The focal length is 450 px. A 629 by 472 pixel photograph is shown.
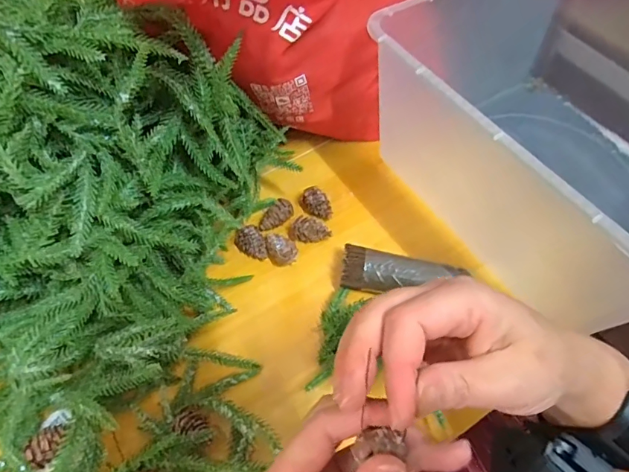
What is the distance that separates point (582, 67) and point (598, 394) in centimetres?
41.2

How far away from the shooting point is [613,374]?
8.87 inches

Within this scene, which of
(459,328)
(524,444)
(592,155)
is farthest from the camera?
(592,155)

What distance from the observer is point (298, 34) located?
338 mm

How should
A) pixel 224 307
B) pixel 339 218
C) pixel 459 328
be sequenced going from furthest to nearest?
1. pixel 339 218
2. pixel 224 307
3. pixel 459 328

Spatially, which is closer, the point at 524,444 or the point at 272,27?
the point at 524,444

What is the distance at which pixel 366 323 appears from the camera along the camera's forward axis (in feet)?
0.64

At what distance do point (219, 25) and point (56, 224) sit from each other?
19.1cm

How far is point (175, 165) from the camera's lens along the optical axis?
1.283ft

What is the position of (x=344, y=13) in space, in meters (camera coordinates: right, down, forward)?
(0.023, -0.176, 0.354)

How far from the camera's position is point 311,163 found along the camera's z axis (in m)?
0.48

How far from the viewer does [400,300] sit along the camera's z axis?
198mm

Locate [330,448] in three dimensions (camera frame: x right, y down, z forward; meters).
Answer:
(0.007, 0.091, 0.194)

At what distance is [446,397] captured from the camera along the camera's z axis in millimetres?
183

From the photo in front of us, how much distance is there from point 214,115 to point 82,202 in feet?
0.39

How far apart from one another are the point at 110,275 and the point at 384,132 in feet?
0.89

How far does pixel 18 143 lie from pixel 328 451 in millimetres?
256

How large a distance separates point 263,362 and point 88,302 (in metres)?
0.15

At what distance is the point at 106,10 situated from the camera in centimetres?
31.2

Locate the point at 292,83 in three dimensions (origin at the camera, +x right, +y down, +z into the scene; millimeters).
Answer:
(-18, -131, 383)

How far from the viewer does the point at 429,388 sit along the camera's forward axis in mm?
180
